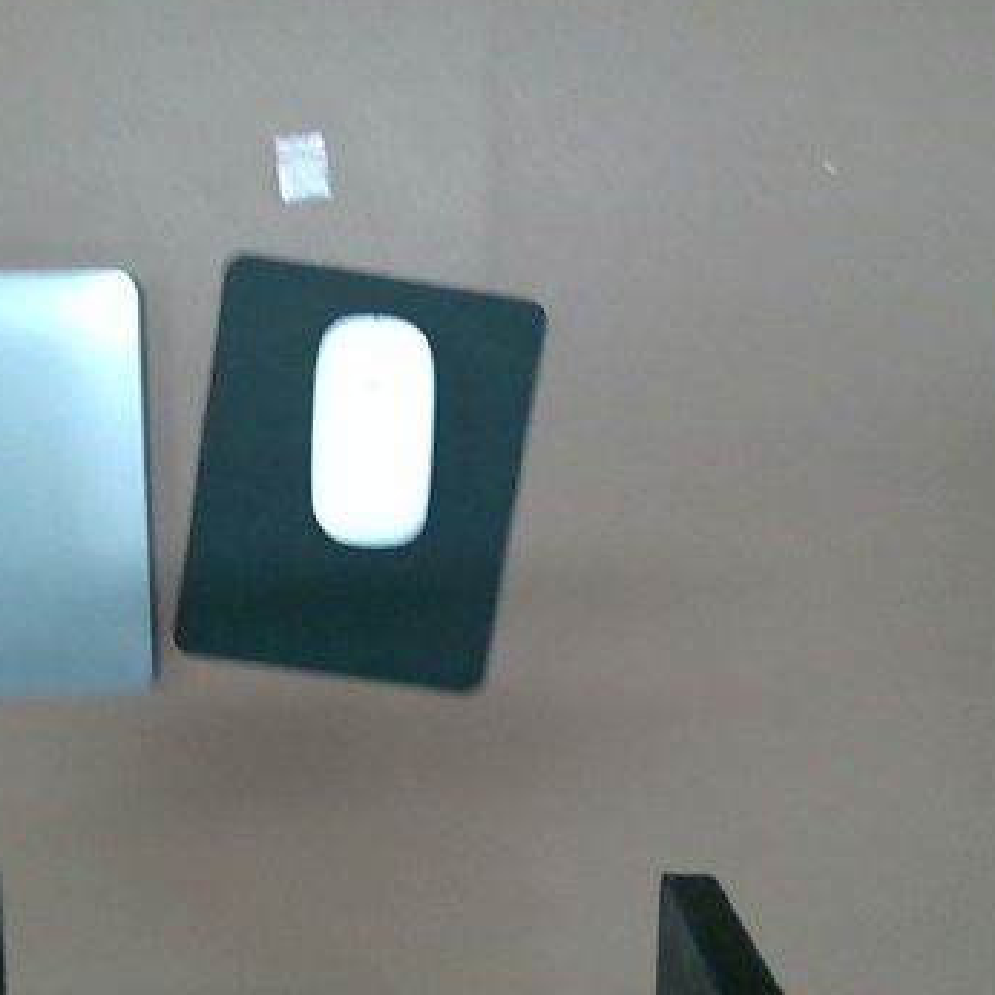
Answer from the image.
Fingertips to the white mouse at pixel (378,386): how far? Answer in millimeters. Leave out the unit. 413
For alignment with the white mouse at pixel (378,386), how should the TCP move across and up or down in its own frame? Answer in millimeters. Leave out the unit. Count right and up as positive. -3, 73
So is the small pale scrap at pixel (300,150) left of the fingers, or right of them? left
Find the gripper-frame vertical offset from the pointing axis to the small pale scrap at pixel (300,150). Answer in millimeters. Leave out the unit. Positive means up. 189
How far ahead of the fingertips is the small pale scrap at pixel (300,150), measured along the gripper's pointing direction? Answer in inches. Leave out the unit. 15.8
